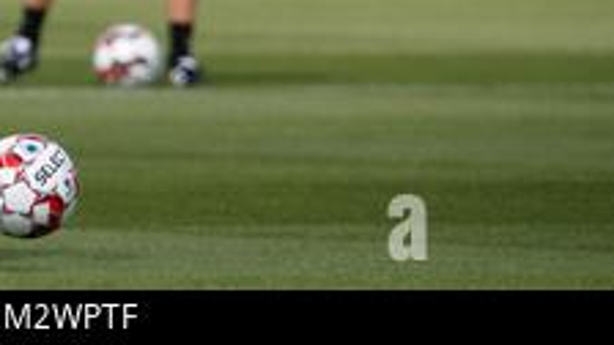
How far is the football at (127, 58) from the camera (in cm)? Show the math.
Endpoints: (91, 55), (163, 55)
Actual size ~ 32.0 cm
Size in pixels = 163 - 91 = 72 px
Focal length ~ 3840 px
Depth = focal length * actual size / size in pixels = 3840 * 32.0 / 72 = 1706.7 cm
